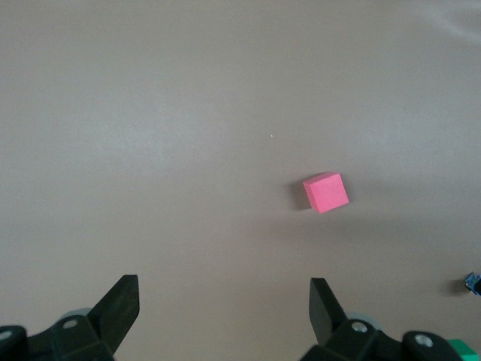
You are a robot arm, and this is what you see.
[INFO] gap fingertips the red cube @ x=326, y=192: 41.7 centimeters
